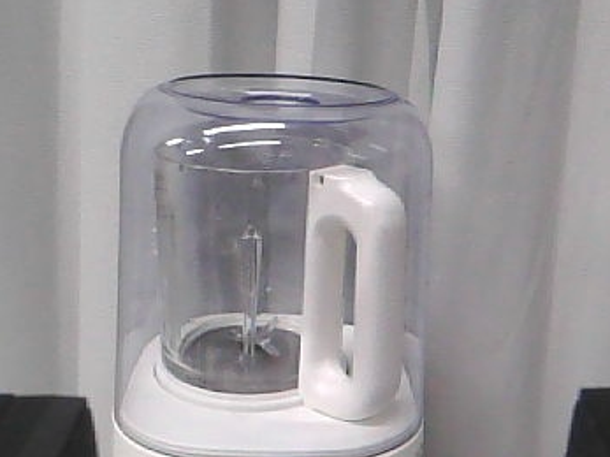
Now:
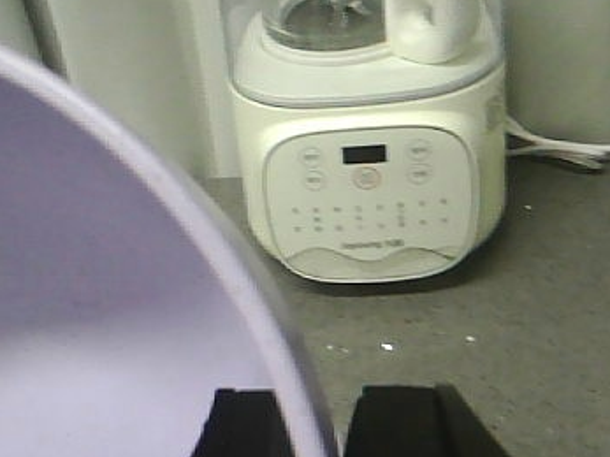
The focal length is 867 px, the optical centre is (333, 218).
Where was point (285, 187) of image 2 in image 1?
out of view
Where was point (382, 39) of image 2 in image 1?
[293, 385]
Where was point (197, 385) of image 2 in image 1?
out of view
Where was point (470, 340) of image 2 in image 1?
out of view
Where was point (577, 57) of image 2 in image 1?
[487, 419]
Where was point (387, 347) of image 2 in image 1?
out of view
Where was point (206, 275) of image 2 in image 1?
out of view
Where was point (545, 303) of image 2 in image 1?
out of view
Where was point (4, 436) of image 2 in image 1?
out of view
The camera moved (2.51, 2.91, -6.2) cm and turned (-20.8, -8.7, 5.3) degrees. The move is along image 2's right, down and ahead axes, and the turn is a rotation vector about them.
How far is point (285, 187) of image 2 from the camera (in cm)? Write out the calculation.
Match in image 1: out of view, so can't triangulate
Estimated depth ≈ 60.7 cm
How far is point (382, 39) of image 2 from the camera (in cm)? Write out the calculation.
Match in image 1: (293, 385)
Lens distortion: small
Without the rotation = (293, 385) rotated by (20.8, 8.7, -5.3) degrees = (427, 63)
Shift in x = 427 - 382 = 45 px
Pixels from centre = 427 - 333 = 94 px
Depth = (focal length * move right - pixels from centre * move ahead) / shift = (867 * 2.51 - 94 * (-6.2)) / 45 = (2176.17 - (-582.8)) / 45 = 2758.97 / 45 = 61.3 cm
